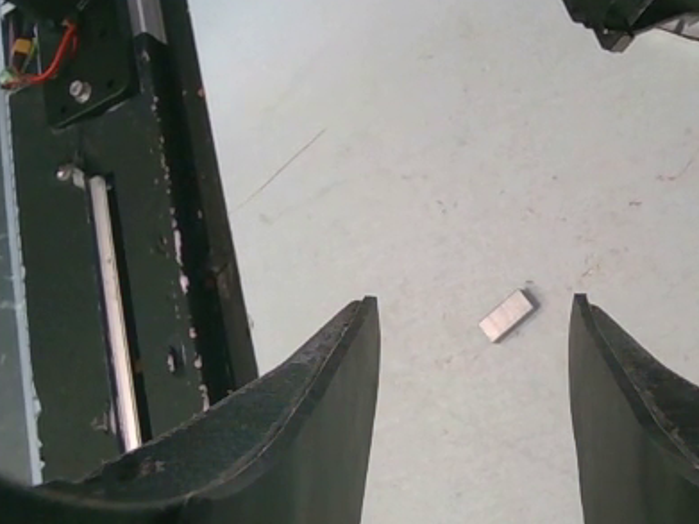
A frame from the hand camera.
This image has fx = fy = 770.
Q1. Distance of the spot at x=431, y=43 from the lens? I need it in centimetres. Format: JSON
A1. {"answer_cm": 41.9}

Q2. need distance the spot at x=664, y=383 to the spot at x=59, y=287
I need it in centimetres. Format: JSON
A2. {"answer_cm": 47.0}

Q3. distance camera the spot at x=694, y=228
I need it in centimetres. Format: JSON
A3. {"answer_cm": 33.2}

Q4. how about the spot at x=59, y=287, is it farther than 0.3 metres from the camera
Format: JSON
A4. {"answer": true}

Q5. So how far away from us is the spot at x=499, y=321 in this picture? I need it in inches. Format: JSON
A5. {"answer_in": 14.4}

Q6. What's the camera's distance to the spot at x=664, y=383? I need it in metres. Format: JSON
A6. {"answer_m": 0.096}

